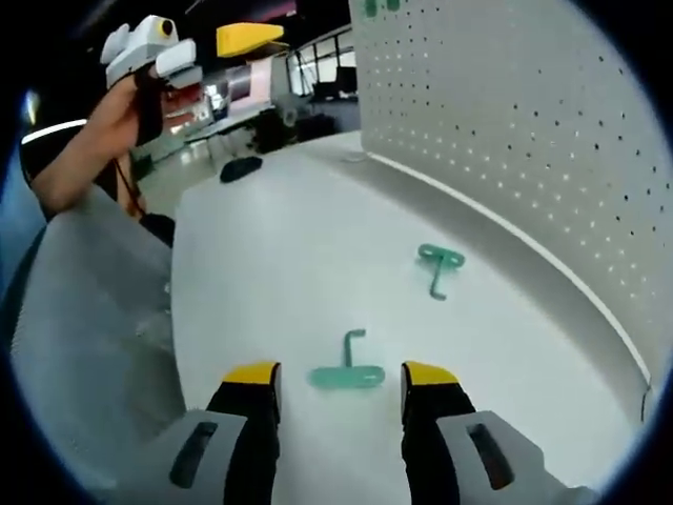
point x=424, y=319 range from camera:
0.16 m
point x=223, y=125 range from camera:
0.54 m
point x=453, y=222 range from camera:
0.24 m
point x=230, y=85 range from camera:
0.65 m
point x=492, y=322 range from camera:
0.15 m
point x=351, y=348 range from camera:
0.15 m
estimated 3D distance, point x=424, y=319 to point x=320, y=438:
0.11 m
